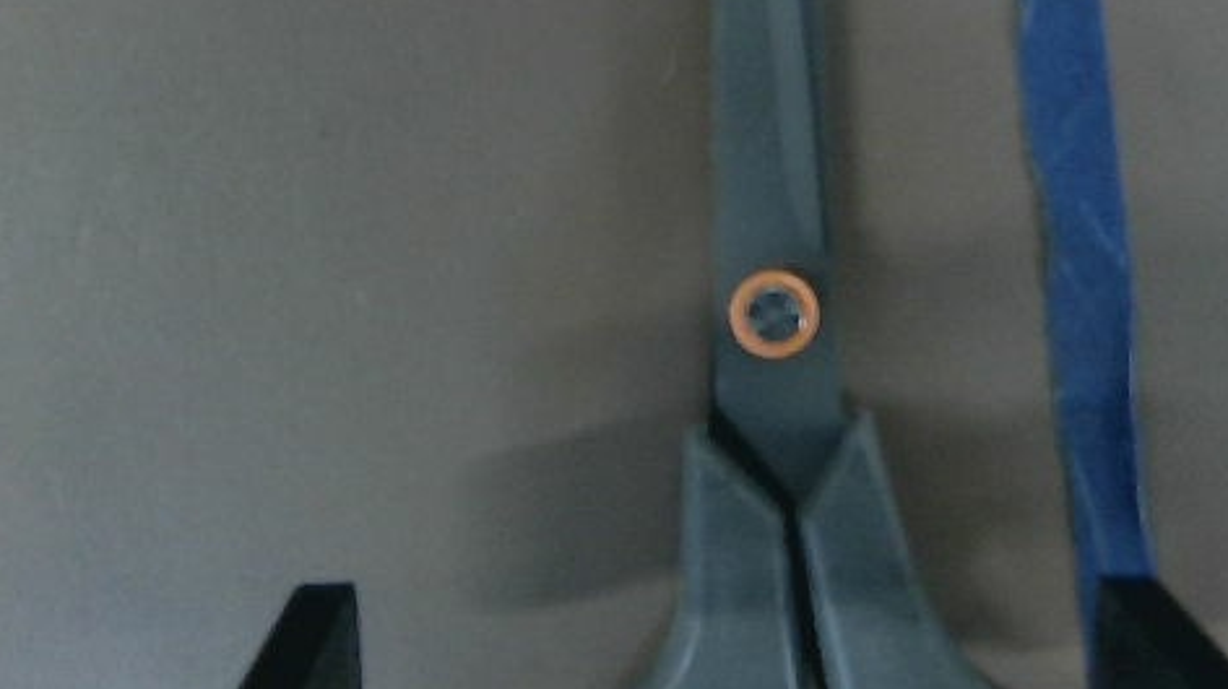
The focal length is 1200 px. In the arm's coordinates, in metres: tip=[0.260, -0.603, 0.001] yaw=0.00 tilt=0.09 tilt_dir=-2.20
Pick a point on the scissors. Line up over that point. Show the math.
Scissors: pixel (810, 666)
Going straight down, the gripper lands at: (716, 610)
Error right in the picture ≈ 0.012 m
Error up in the picture ≈ -0.005 m
Picture right, in the arm's axes = (cos(yaw), sin(yaw)) = (cos(0.00), sin(0.00)) = (1.000, 0.000)
Picture up, in the arm's axes = (-sin(yaw), cos(yaw)) = (0.000, 1.000)
Move = error right × picture right + error up × picture up = 0.012 × (1.000, 0.000) + (-0.005) × (0.000, 1.000) = (0.012, -0.005) m
Goal = tip + move = (0.260, -0.603) + (0.012, -0.005) = (0.272, -0.608) m
Distance to move = √(0.012² + (-0.005)²) = 0.013 m
Lined up before moving (within 0.02 m)? 0.013 < 0.02, so yes
